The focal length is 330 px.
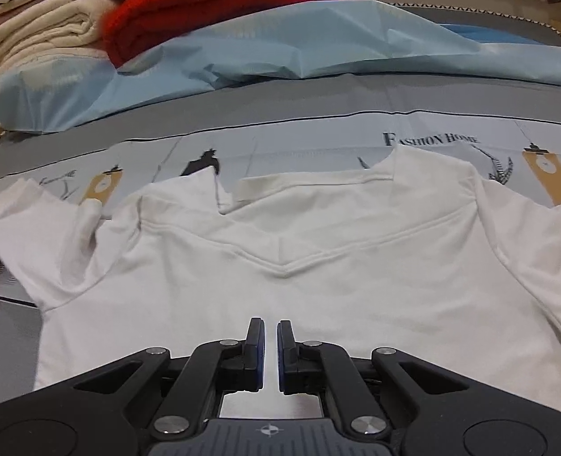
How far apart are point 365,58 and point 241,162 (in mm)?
307

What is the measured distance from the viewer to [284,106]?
50.2 cm

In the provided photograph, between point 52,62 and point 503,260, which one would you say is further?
point 52,62

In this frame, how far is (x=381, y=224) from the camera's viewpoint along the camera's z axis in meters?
0.302

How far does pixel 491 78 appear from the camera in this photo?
0.481m

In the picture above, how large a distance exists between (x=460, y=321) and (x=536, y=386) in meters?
0.083

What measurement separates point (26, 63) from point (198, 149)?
2.253 ft

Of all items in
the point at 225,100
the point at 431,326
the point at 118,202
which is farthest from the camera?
the point at 225,100

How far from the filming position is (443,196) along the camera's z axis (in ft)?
1.014

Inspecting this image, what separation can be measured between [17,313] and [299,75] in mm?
579

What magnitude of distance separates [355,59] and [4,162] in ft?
3.017

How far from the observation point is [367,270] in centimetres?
27.1

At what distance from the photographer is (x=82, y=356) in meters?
0.254

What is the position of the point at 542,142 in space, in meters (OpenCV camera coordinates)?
(0.358, -0.123, 0.342)

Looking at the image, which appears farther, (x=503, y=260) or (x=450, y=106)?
(x=450, y=106)

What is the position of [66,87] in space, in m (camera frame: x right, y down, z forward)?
(-0.534, -0.365, 0.666)

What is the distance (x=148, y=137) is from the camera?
20.78 inches

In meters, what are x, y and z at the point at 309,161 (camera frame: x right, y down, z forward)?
(0.034, -0.078, 0.389)

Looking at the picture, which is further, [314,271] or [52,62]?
[52,62]

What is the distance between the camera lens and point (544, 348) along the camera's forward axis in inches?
7.23

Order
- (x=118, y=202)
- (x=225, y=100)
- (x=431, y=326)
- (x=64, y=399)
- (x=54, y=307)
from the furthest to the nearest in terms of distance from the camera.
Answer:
(x=225, y=100), (x=118, y=202), (x=54, y=307), (x=431, y=326), (x=64, y=399)

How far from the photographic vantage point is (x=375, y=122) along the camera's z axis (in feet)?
1.393

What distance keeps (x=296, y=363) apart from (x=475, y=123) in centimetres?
43.8
